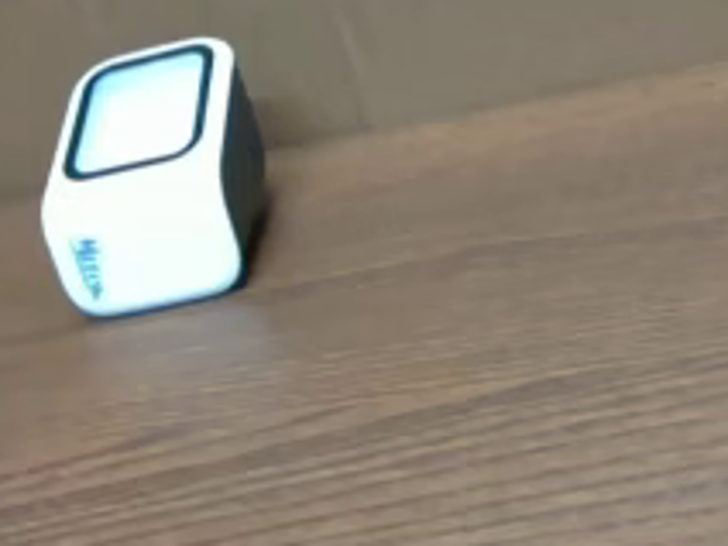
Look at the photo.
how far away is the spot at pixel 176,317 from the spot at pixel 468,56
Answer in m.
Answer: Around 0.220 meters
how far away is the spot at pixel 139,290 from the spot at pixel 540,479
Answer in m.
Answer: Around 0.245 meters
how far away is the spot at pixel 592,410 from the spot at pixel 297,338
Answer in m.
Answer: Around 0.150 meters
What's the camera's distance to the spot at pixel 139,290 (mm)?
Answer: Around 539 millimeters
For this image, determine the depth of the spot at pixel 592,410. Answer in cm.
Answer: Around 38.7 centimeters
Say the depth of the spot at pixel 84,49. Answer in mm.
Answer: Around 666 millimeters
